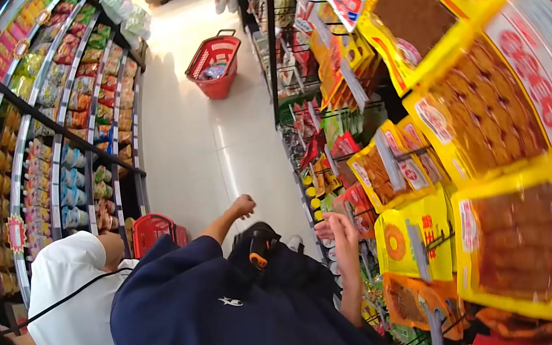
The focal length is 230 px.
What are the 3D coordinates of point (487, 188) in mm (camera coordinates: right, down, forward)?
(272, 14, 198)

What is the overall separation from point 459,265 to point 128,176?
188.6 centimetres

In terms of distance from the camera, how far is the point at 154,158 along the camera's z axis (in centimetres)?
166.7

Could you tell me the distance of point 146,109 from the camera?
1.79m

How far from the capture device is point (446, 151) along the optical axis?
26.2 cm

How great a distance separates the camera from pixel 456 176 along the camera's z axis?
10.15 inches

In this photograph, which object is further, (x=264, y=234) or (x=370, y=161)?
(x=264, y=234)

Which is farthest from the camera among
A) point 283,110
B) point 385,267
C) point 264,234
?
point 283,110

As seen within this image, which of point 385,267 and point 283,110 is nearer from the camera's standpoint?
point 385,267

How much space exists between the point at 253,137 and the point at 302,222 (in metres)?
0.75

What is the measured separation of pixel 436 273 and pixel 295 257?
0.41 m

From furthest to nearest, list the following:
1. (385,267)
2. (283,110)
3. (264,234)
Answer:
(283,110)
(264,234)
(385,267)

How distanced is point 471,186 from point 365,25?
12.36 inches

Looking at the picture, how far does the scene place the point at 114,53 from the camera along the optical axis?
1427mm

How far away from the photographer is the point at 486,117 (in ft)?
0.58

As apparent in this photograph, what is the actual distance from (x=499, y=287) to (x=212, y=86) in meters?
1.74

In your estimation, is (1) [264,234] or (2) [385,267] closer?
(2) [385,267]

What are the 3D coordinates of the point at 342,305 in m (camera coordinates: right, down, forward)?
(0.134, 0.275, 0.399)

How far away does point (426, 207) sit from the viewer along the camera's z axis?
0.38 meters

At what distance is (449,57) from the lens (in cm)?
18.8

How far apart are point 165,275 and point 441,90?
1.314 feet

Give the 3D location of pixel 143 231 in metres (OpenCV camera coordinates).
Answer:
(-0.874, 0.361, 1.258)

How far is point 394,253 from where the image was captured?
0.47m
